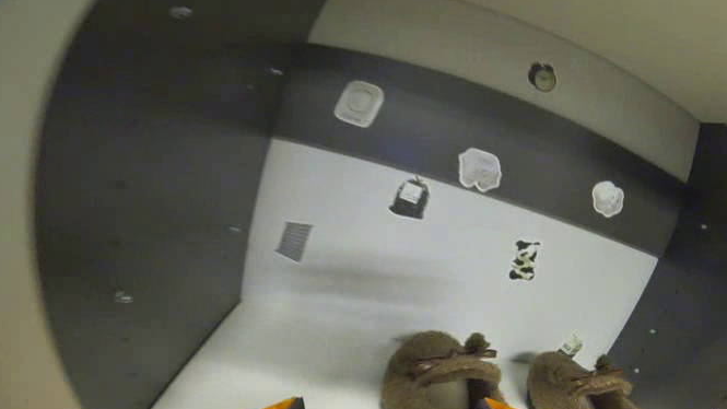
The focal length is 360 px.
The point at (646, 74) has a depth from the camera of 10.7 in.
The camera is separated from the point at (151, 404) by 6.8 in.
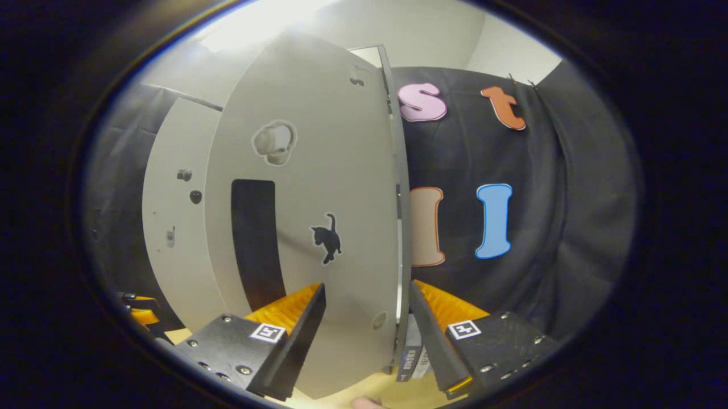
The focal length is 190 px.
The point at (454, 202) has a depth from the camera of 23.9 in.
The camera is separated from the point at (429, 213) by 24.9 in.
